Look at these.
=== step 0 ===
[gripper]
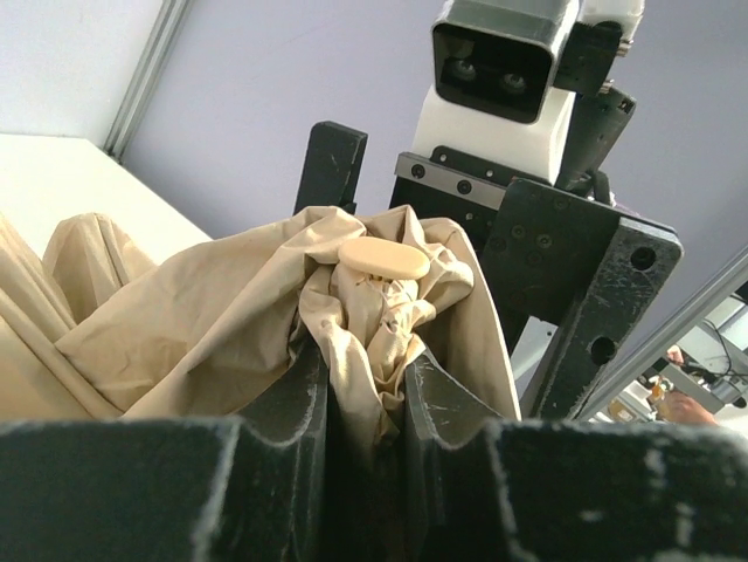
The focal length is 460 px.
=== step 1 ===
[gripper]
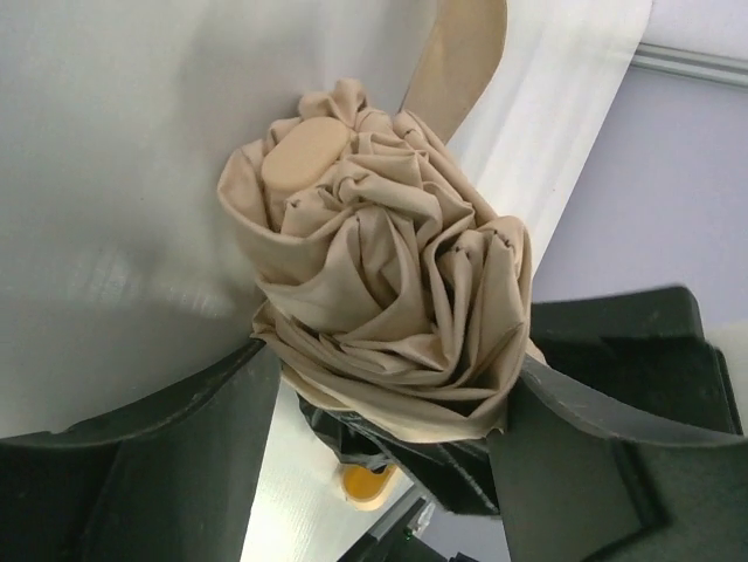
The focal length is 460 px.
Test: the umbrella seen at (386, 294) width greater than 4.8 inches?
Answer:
No.
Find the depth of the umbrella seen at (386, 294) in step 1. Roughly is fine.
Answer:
Around 4 inches.
